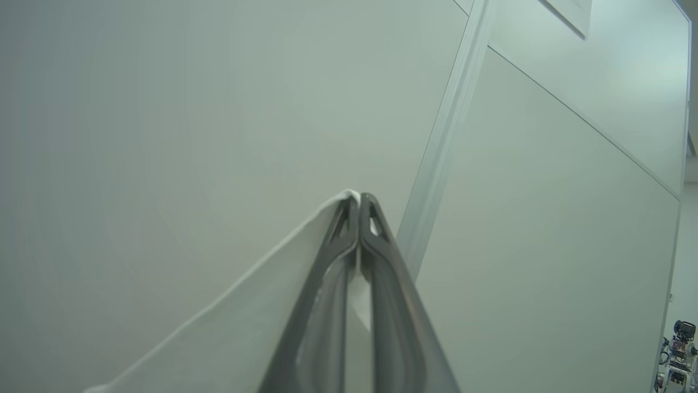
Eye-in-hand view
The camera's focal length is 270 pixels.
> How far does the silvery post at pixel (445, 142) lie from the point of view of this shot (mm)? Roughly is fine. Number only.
494
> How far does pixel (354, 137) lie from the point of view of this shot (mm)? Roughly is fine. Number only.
432
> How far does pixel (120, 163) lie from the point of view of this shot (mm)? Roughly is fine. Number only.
299
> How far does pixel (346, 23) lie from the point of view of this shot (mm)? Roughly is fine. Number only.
426
